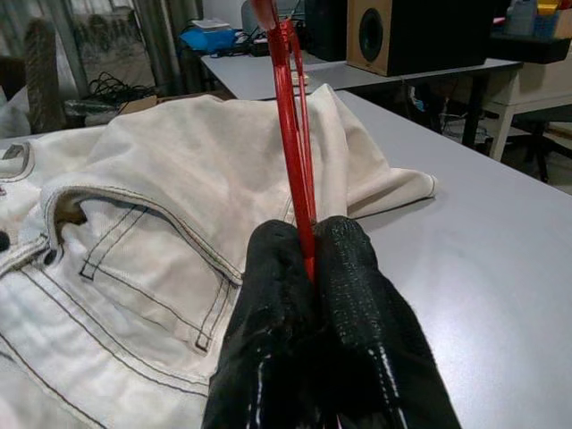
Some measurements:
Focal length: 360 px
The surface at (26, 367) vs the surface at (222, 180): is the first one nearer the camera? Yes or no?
yes
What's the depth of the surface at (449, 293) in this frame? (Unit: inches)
9.0 inches
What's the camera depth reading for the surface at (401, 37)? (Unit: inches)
29.5 inches
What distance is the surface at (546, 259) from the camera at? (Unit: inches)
9.9 inches
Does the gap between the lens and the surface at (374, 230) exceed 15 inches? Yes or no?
no
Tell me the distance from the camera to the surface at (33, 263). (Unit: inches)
7.3 inches
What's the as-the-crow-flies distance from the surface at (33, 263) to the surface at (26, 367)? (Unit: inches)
2.0 inches
